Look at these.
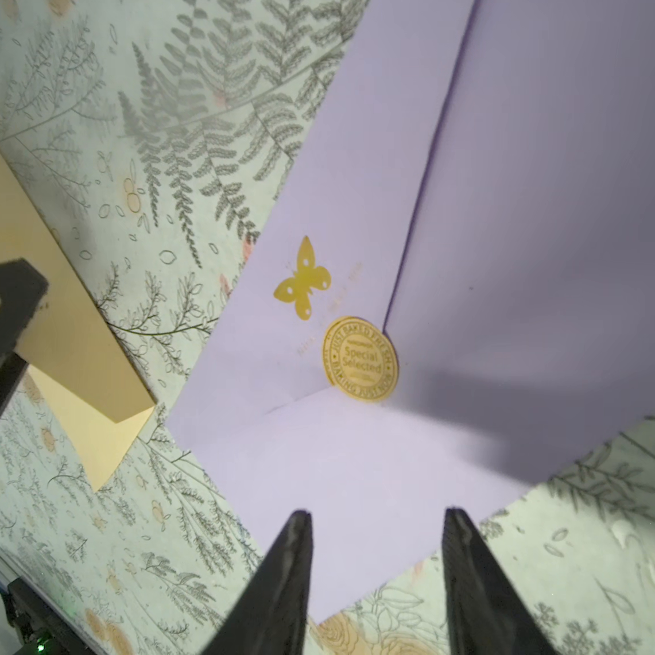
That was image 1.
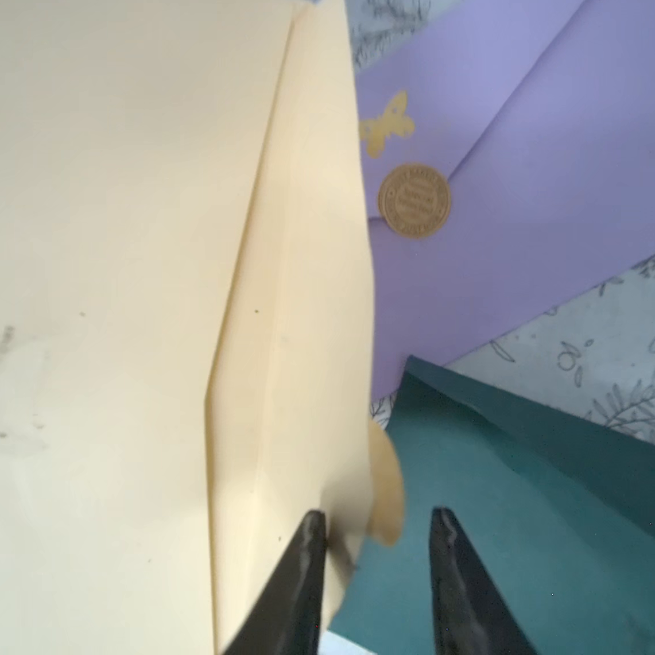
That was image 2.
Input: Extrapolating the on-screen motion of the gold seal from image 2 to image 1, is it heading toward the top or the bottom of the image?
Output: the bottom
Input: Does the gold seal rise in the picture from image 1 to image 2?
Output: yes
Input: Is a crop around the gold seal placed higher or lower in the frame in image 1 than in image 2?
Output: lower
